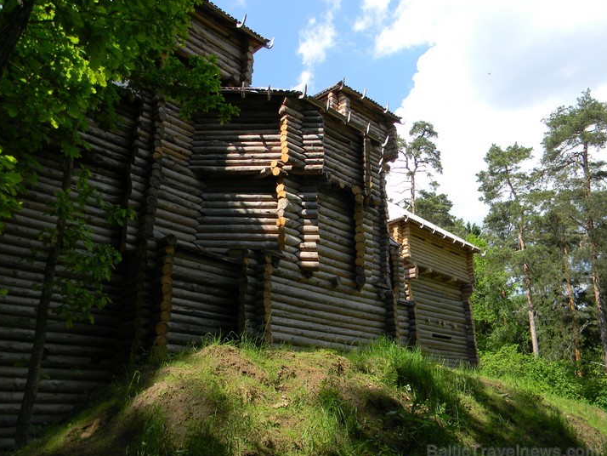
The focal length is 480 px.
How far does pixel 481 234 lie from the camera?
40783 millimetres

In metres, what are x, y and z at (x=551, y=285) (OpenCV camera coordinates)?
(14.94, 3.46, 28.85)

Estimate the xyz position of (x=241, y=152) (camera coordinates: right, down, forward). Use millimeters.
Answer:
(-1845, -2251, 14310)

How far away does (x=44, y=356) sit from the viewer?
10.1m

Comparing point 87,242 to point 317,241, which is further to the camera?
point 317,241

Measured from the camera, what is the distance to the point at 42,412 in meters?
9.60

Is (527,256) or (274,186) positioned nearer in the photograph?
(274,186)

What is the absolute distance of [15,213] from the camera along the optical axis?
34.2 ft

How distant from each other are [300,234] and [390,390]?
226 inches

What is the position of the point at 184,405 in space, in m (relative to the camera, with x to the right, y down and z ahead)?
(-1.79, 2.68, 7.24)

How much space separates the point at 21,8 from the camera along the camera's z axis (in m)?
5.25

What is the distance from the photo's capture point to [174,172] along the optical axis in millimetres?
13319

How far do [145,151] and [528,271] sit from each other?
27573 millimetres

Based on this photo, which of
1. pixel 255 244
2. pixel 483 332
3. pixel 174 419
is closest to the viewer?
pixel 174 419

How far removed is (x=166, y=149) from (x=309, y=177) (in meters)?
4.24

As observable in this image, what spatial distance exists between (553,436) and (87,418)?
9580mm

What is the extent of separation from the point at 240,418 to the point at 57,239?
14.1ft

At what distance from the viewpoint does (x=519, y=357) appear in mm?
28321

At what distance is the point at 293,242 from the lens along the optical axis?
13696 millimetres

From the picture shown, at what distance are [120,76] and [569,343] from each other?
2985cm

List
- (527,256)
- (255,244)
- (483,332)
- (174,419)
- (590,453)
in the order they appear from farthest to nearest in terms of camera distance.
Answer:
1. (483,332)
2. (527,256)
3. (255,244)
4. (590,453)
5. (174,419)

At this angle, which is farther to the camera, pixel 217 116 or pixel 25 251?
pixel 217 116

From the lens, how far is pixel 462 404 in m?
10.00
